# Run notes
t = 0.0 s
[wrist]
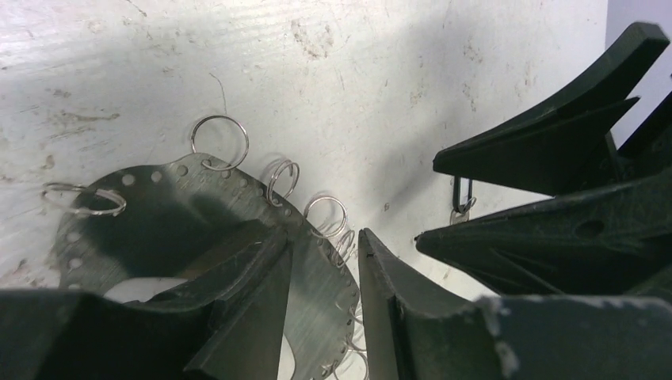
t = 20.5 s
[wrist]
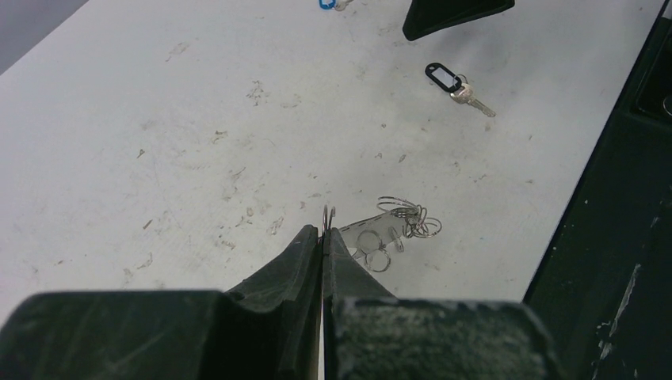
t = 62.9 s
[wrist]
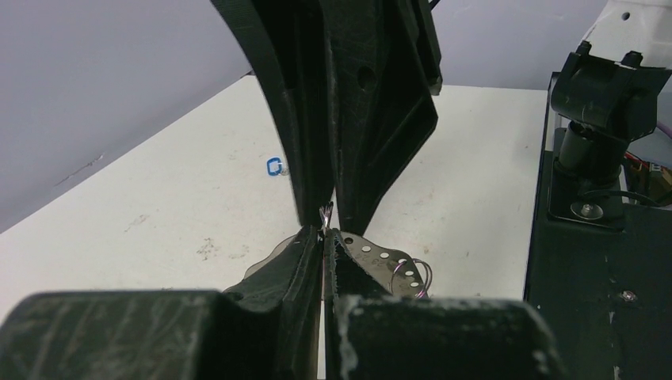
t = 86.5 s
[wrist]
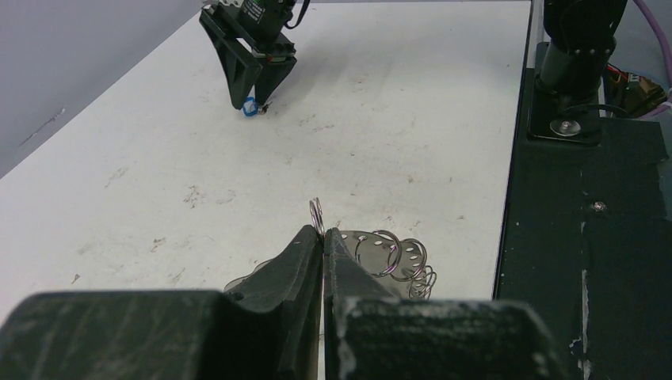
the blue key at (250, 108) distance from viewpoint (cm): 50.9
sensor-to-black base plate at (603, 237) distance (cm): 30.4
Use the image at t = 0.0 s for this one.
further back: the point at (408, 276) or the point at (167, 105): point at (167, 105)
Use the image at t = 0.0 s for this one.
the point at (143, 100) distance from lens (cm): 12.6
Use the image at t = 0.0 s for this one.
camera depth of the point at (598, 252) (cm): 13.5
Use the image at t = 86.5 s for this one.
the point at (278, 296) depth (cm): 7.5
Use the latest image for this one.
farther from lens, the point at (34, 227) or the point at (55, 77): point at (55, 77)
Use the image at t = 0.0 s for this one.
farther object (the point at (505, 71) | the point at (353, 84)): point at (505, 71)
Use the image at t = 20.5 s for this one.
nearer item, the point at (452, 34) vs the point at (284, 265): point at (284, 265)
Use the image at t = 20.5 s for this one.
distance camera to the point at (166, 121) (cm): 41.1
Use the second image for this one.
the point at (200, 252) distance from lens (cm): 34.2
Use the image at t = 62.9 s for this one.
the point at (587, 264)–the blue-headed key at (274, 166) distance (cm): 42.0
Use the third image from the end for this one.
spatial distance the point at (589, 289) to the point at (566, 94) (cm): 20.5
